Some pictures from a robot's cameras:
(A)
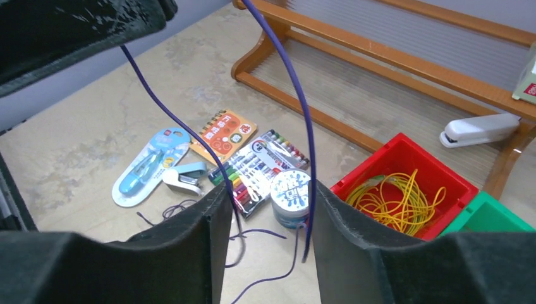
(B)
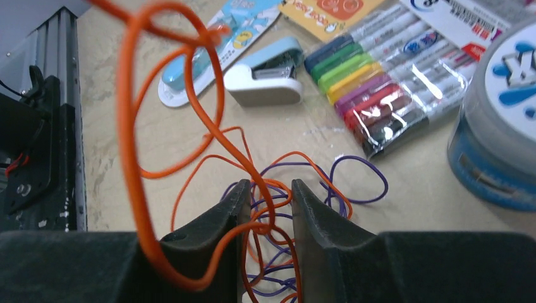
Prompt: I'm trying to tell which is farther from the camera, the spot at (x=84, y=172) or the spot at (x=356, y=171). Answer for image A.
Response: The spot at (x=84, y=172).

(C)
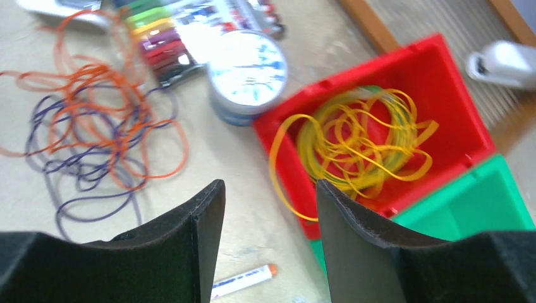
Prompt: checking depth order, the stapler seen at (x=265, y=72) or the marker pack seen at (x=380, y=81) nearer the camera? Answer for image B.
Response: The marker pack.

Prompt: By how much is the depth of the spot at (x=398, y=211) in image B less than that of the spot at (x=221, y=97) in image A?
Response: 396 mm.

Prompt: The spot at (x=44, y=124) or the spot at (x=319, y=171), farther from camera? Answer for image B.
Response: The spot at (x=44, y=124).

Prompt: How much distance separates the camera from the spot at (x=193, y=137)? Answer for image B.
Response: Around 251 mm.

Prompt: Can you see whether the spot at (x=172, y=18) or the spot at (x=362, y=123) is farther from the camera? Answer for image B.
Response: The spot at (x=172, y=18).

